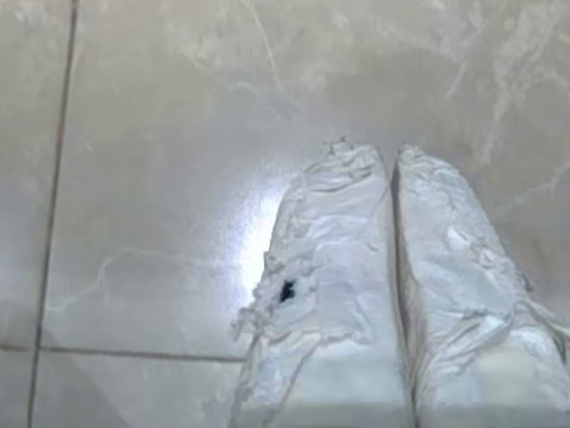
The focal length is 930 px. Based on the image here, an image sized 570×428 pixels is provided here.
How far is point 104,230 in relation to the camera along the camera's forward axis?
2.184 feet

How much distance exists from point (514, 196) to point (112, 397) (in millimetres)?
317

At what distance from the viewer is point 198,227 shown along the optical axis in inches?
26.16

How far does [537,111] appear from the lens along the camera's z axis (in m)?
0.675

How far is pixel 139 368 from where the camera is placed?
0.643 m

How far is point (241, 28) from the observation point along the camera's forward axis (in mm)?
696

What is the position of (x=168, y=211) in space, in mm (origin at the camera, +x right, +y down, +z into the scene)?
(-82, -1, 667)

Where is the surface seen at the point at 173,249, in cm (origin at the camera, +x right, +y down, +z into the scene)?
(-7.9, 2.5, 66.1)

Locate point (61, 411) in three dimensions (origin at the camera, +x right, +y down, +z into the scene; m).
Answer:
(-0.153, 0.136, 0.638)

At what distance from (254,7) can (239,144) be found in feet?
0.351

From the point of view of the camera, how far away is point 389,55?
0.689 meters

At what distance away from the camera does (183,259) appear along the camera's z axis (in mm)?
660

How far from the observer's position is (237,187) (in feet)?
2.199

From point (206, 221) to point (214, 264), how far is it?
3.2cm

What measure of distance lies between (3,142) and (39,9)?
0.349ft

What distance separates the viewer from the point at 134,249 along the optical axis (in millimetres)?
662
